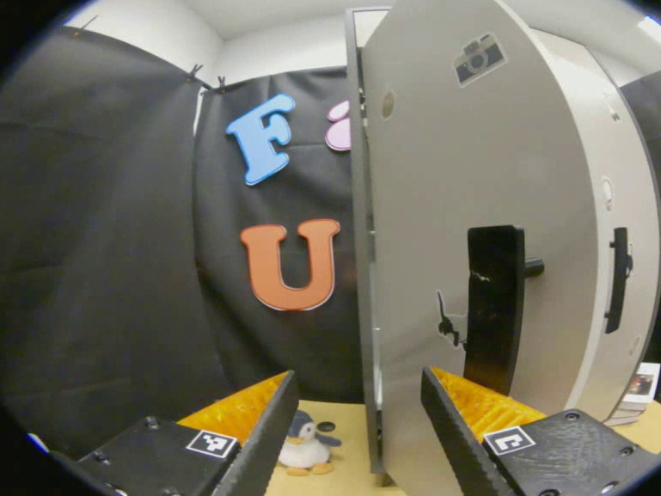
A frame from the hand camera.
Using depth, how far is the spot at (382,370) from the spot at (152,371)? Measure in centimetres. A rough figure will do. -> Around 78 cm.
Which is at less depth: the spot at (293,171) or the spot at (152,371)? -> The spot at (152,371).
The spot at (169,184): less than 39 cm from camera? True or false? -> False.
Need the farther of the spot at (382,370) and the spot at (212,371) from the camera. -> The spot at (212,371).
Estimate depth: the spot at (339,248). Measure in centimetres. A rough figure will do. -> Around 96 cm.
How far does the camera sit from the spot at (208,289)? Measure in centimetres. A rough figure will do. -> Around 100 cm.
